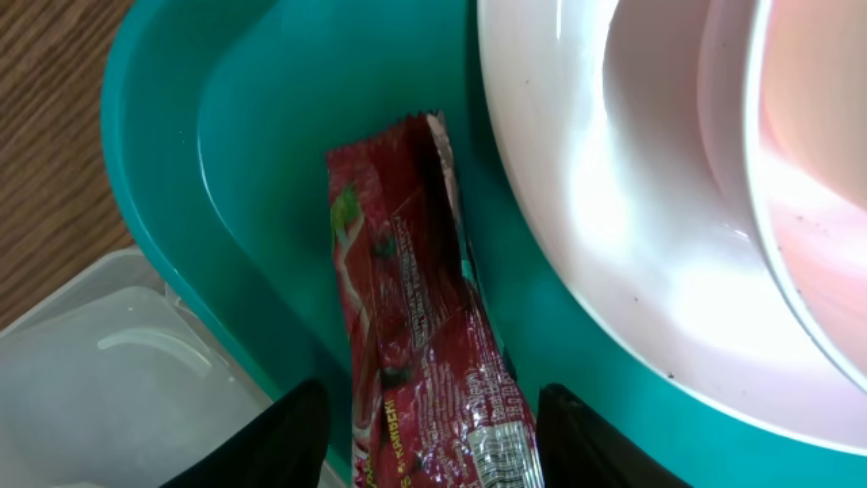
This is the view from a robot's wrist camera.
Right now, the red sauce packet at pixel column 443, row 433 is 0.4 in from the gripper tips.
